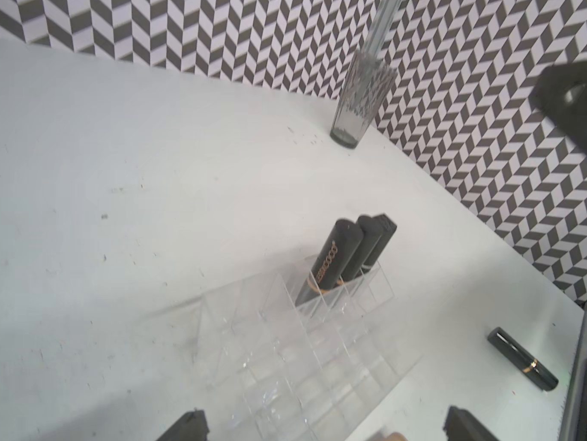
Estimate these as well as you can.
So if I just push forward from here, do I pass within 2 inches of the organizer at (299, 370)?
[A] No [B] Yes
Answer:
A
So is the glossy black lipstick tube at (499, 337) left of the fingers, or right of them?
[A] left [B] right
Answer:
B
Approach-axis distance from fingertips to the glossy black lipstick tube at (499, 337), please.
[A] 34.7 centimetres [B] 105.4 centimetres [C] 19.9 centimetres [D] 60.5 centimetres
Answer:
C
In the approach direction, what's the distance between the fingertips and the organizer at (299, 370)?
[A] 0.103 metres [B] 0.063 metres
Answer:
A
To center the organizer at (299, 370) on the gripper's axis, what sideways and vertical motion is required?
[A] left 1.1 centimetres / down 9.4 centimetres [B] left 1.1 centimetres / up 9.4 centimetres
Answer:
A
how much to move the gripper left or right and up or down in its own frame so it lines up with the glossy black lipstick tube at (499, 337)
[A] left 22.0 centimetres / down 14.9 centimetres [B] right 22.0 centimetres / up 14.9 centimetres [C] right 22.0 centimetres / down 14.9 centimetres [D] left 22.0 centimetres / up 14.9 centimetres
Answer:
C
